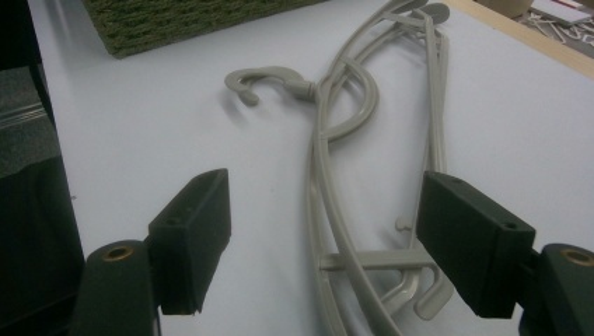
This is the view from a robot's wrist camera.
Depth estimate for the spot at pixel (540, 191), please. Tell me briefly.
From the lens, the spot at pixel (540, 191) is about 0.234m away.

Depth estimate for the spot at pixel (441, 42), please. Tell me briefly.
From the lens, the spot at pixel (441, 42) is about 0.342m away.

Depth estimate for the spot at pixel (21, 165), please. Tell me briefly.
From the lens, the spot at pixel (21, 165) is about 0.924m away.

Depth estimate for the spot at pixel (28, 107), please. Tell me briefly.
From the lens, the spot at pixel (28, 107) is about 1.085m away.

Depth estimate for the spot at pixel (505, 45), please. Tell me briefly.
From the lens, the spot at pixel (505, 45) is about 0.362m away.

